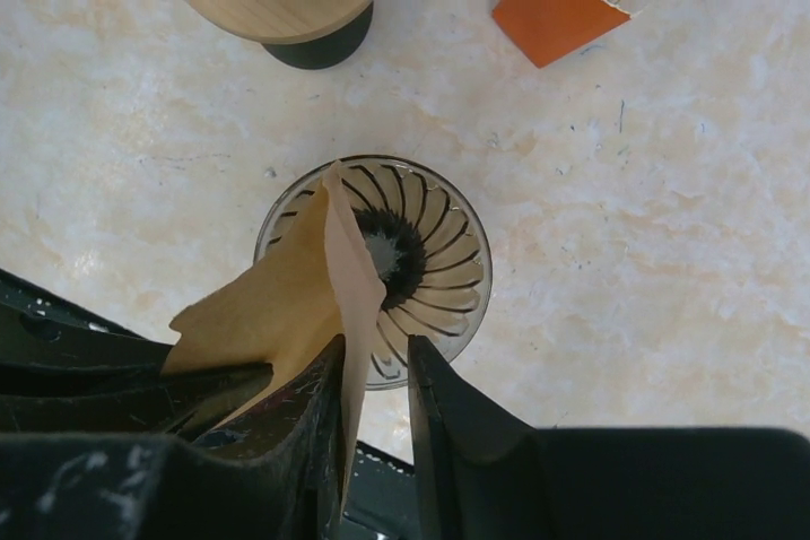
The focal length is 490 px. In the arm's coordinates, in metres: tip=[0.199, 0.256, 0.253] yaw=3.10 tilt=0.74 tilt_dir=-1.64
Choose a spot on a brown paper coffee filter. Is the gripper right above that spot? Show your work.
Brown paper coffee filter: at (255, 311)
Where the gripper would land: (378, 277)
Error right in the image ≈ -0.037 m
Error up in the image ≈ 0.008 m (as if seen from straight overhead; perspective puts the point's pixel below the landing spot)
Image right, in the arm's axes = (cos(yaw), sin(yaw)) = (cos(3.10), sin(3.10)) = (-0.999, 0.042)
Image up, in the arm's axes = (-sin(yaw), cos(yaw)) = (-0.042, -0.999)
Move = error right × image right + error up × image up = -0.037 × (-0.999, 0.042) + 0.008 × (-0.042, -0.999) = (0.037, -0.010) m
Target = tip + move = (0.199, 0.256) + (0.037, -0.010) = (0.236, 0.246) m
Length of the move = √(0.037² + (-0.010)²) = 0.038 m
Lined up (within 0.02 m)? 0.038 ≥ 0.02, so no
